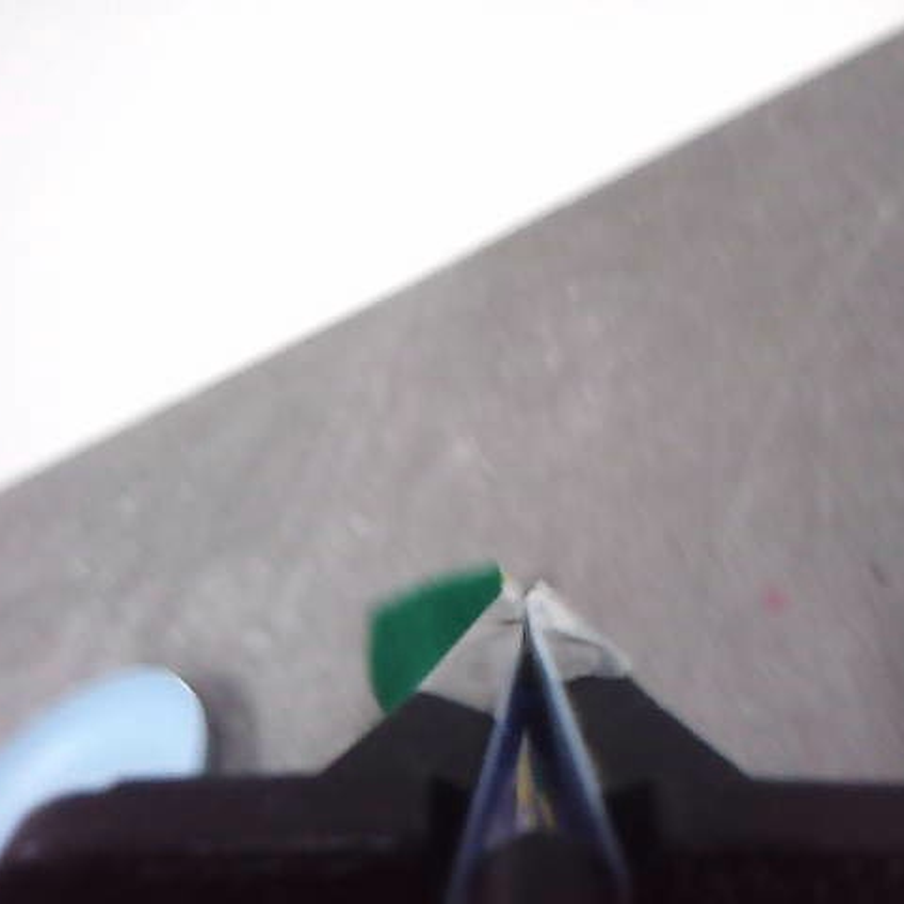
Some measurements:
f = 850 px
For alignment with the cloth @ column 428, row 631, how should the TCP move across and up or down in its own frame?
Left by 40 millimeters / down by 122 millimeters

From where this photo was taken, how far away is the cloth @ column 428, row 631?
347 millimeters

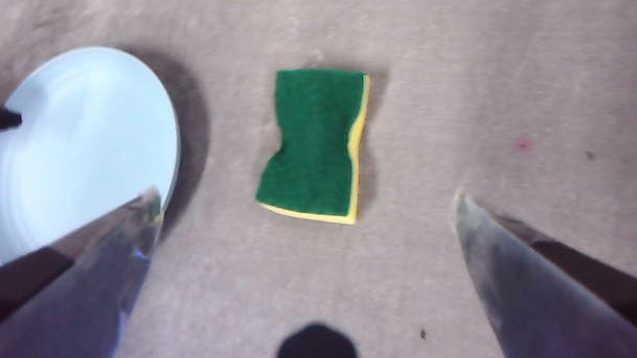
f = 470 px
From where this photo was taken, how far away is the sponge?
313 millimeters

